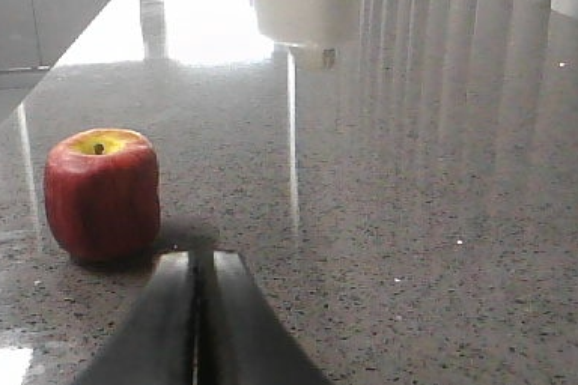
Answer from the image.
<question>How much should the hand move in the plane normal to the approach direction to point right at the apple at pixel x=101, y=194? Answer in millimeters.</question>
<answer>50 mm left, 115 mm down</answer>
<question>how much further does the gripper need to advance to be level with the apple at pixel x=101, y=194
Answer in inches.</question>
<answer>Around 10 in</answer>
